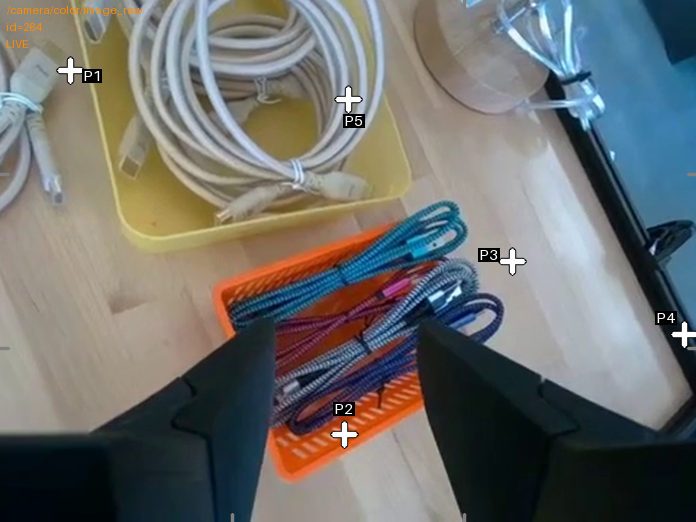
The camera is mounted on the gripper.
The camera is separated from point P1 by 290 mm.
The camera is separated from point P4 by 509 mm.
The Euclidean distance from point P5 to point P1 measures 184 mm.
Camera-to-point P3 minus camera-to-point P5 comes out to 128 mm.
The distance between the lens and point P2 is 276 mm.
